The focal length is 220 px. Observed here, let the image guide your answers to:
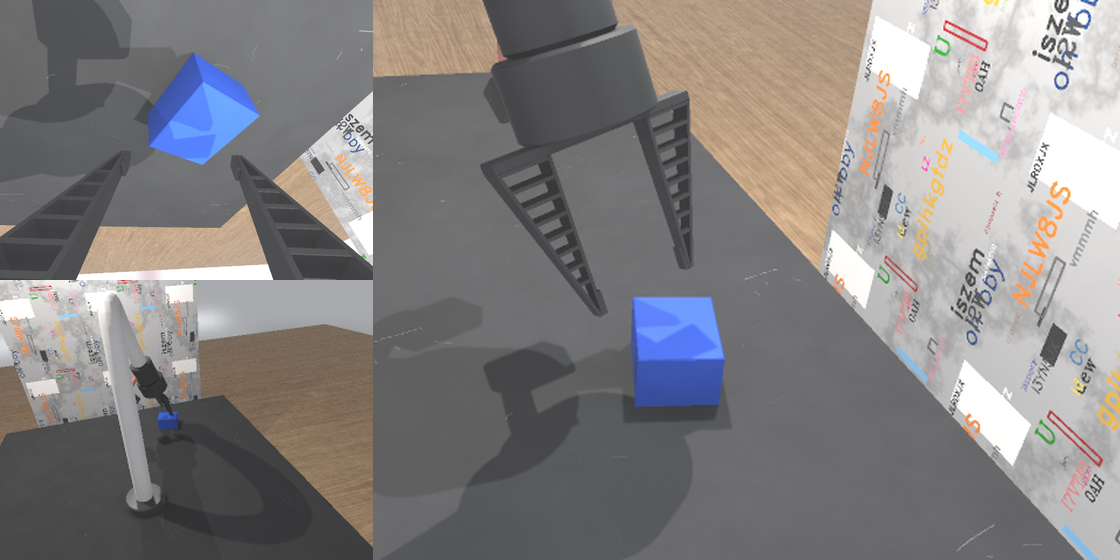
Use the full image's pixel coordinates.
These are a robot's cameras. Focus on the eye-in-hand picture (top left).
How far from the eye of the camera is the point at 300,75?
0.18m

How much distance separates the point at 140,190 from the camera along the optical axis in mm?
275

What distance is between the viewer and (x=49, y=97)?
0.530ft

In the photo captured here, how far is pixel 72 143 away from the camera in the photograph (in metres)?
0.20

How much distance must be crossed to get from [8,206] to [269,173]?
1.078ft

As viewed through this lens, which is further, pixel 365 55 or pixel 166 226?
pixel 166 226

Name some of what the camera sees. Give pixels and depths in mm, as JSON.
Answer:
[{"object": "box", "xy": [199, 112], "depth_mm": 142}]

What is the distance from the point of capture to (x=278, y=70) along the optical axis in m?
0.17

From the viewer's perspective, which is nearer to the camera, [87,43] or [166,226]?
[87,43]

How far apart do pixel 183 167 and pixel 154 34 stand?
150 millimetres

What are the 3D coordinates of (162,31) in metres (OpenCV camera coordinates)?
(-0.015, -0.069, 0.138)

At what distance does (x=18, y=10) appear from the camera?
11.9cm

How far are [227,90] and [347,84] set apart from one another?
0.12 meters

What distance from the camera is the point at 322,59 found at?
0.17 metres

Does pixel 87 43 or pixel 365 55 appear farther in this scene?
pixel 365 55

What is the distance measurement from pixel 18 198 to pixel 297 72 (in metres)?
0.32

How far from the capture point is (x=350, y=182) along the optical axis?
21.31 inches

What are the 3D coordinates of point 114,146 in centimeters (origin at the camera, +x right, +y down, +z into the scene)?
(-6.9, 0.7, 21.1)
